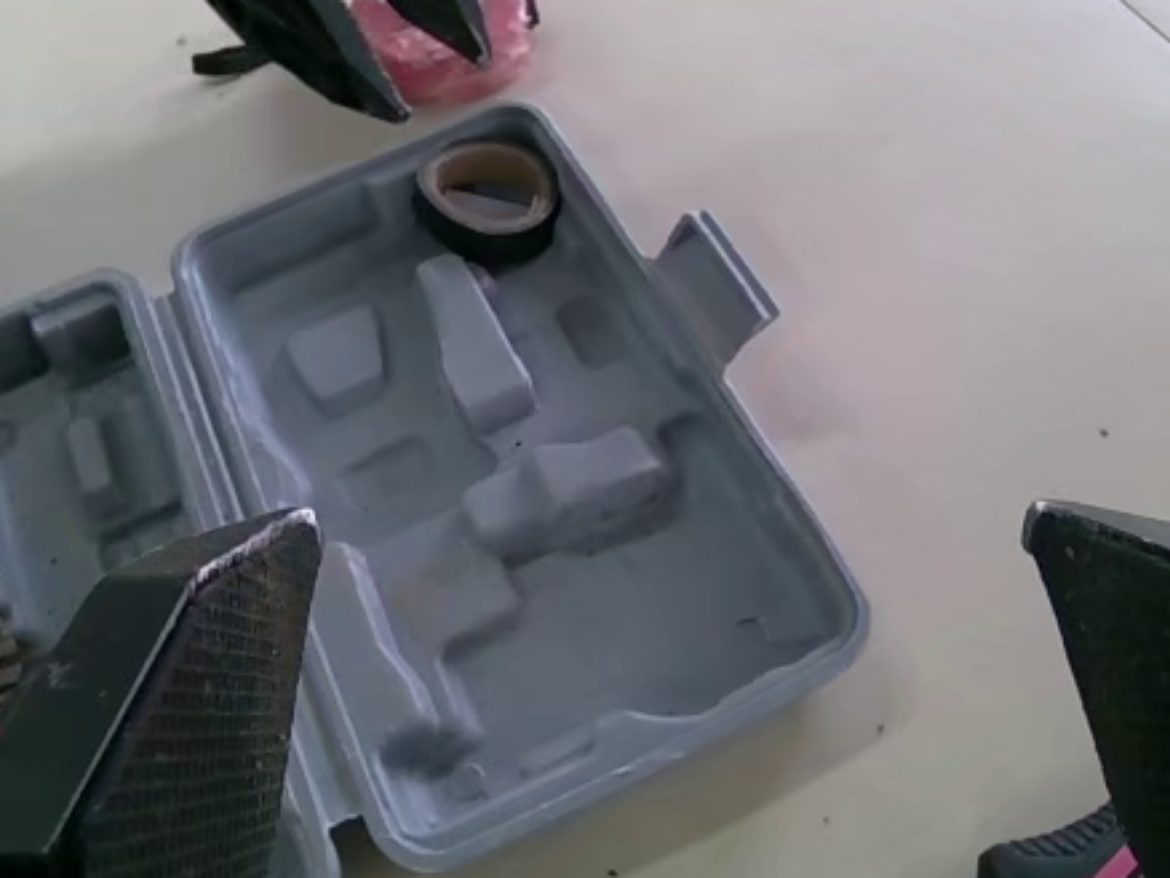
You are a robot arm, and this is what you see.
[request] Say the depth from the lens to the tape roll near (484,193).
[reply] 31.6 centimetres
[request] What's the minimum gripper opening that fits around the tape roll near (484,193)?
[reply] 4.2 centimetres
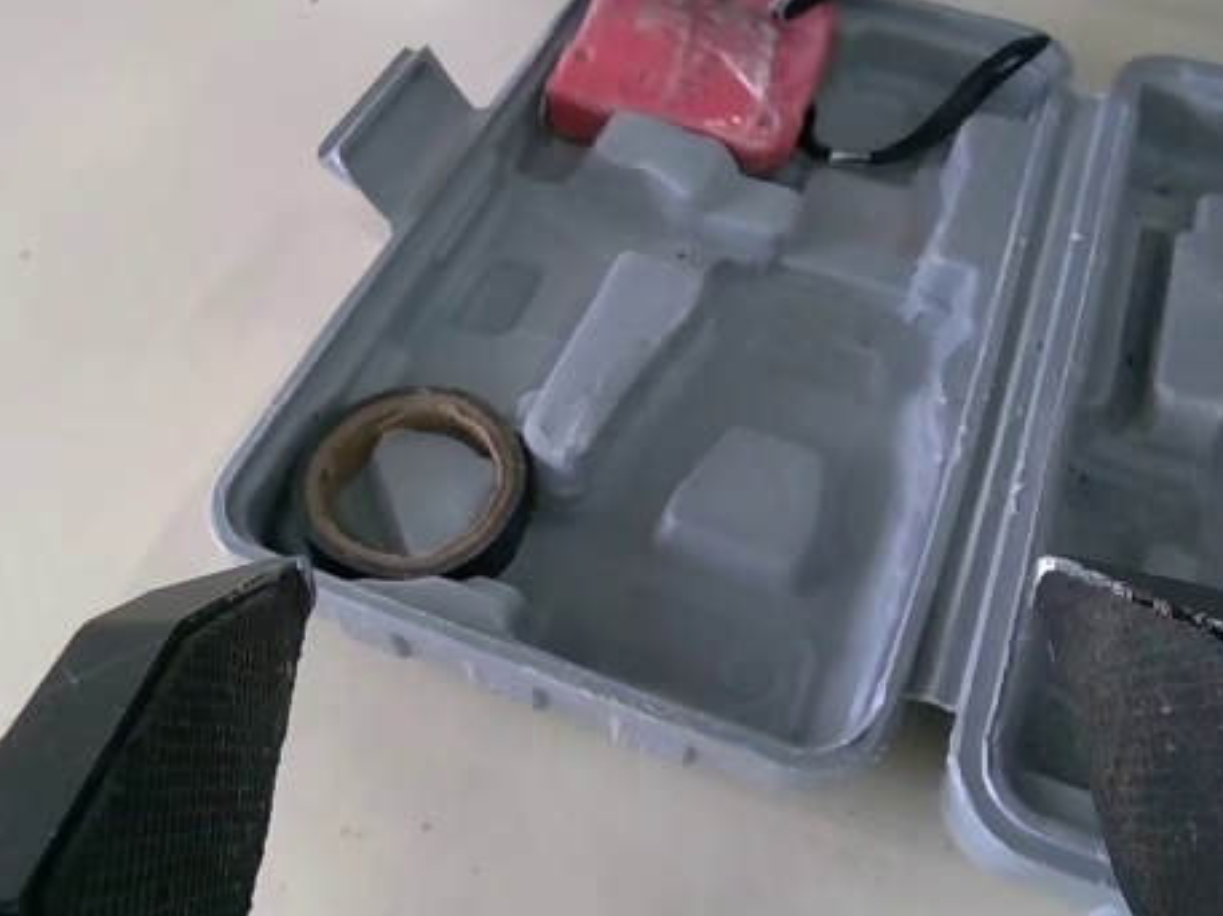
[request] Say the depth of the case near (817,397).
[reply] 21.0 centimetres
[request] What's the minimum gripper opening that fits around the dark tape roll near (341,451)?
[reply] 4.2 centimetres
